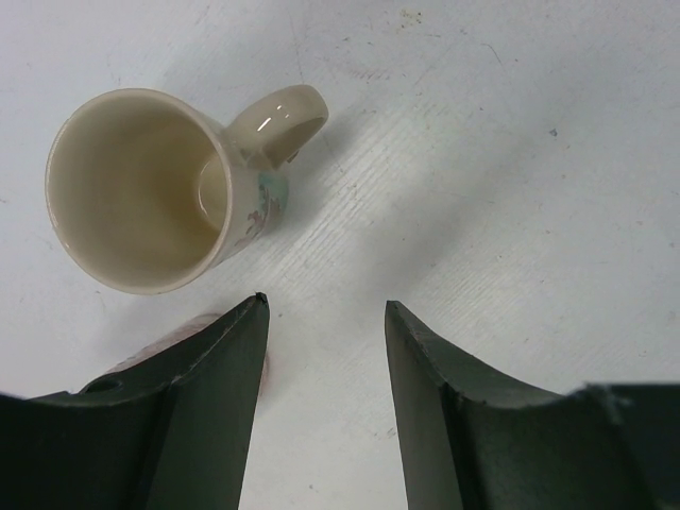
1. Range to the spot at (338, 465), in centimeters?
35 cm from the camera.
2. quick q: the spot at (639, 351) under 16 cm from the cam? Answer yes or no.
no
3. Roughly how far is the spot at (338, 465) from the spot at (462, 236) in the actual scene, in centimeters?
Just about 21 cm.
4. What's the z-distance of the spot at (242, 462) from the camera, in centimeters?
That's 12 cm.
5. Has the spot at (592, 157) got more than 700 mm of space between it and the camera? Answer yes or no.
no
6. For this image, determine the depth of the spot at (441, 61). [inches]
Roughly 11 in from the viewpoint.
